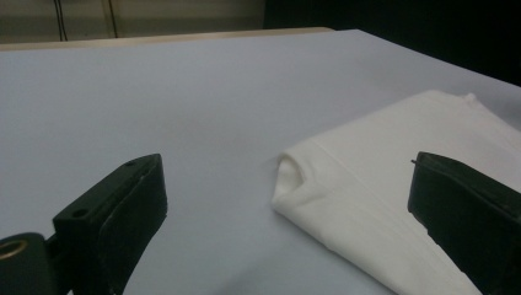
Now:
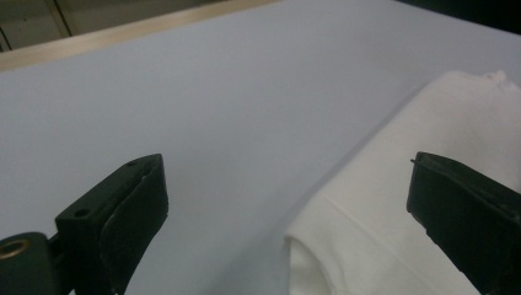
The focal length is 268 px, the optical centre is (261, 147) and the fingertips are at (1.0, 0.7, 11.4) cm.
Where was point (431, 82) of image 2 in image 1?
[413, 94]
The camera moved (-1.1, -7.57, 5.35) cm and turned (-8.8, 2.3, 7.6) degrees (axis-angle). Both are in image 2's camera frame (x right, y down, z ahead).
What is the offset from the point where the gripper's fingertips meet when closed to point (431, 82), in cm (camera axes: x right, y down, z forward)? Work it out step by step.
Match in image 1: (413, 94)
Lens distortion: small
Without the rotation = (413, 94) rotated by (8.8, -2.3, -7.6) degrees = (395, 31)
Shift in y = 31 - 82 = -51 px
Pixels from centre = 31 - 147 = -116 px
Depth = (focal length × move down - pixels from centre × move ahead) / shift = (268 × (-7.57) - (-116) × 5.35) / (-51) = (-2028.76 - (-620.6)) / (-51) = -1408.16 / (-51) = 27.6 cm
Right of the camera ≈ 17.8 cm
Down from the camera ≈ -6.7 cm
Offset = (right, down, depth) - fingertips = (17.8, -6.7, 27.6) - (1.0, 0.7, 11.4) = (16.8, -7.4, 16.2) cm
If I closed now, would that point be between the fingertips? no
